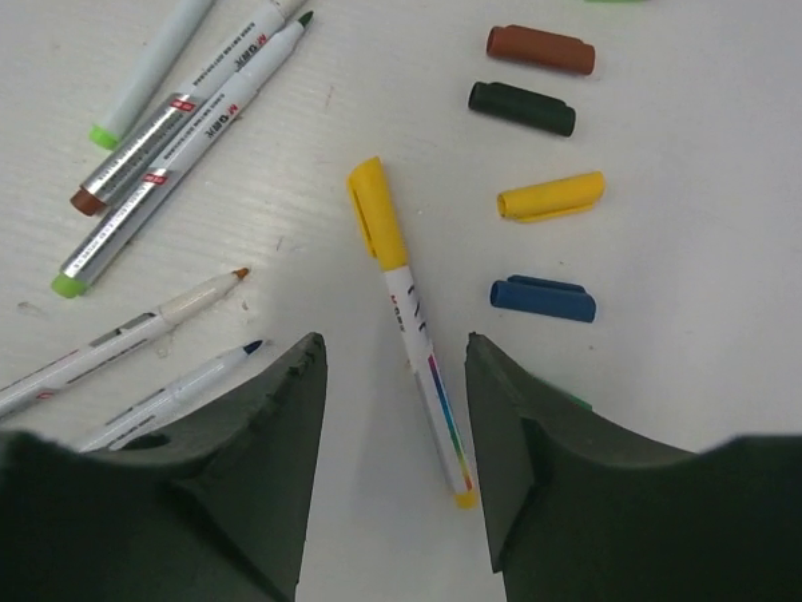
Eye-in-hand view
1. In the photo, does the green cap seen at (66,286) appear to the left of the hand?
Yep
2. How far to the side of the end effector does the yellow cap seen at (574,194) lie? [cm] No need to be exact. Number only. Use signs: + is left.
-7
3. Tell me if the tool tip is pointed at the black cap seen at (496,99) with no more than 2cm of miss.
Nope
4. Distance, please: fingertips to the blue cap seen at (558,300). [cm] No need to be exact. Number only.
9
